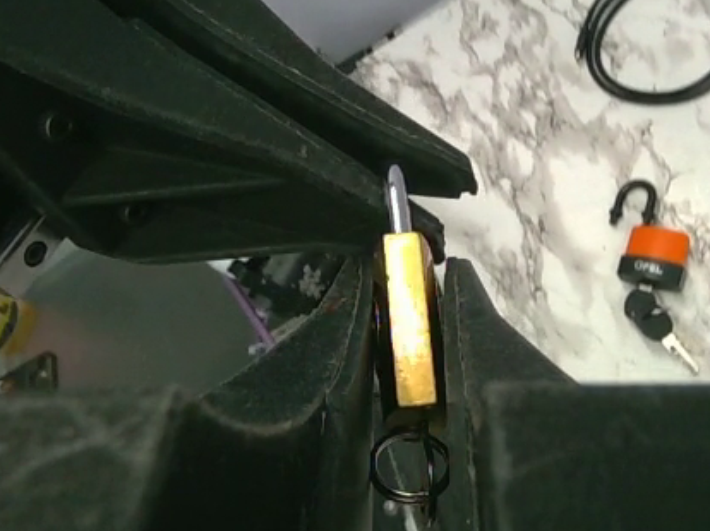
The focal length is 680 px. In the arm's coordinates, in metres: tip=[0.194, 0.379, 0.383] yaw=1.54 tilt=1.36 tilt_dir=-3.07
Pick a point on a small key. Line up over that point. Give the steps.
Small key: pixel (643, 310)
Spot straight below the gripper: (670, 437)
Gap right in the image ≈ -0.003 m
Gap up in the image ≈ 0.082 m
Image right, in the arm's axes = (cos(yaw), sin(yaw)) = (cos(1.54), sin(1.54)) = (0.031, 1.000)
Image up, in the arm's axes = (-sin(yaw), cos(yaw)) = (-1.000, 0.031)
Move = gap right × image right + gap up × image up = -0.003 × (0.031, 1.000) + 0.082 × (-1.000, 0.031) = (-0.082, 0.000) m
New position = tip + move = (0.194, 0.379) + (-0.082, 0.000) = (0.112, 0.379) m
Length of the move = √((-0.082)² + 0.000²) = 0.082 m
Lined up to begin with (within 0.02 m)? 0.082 ≥ 0.02, so no
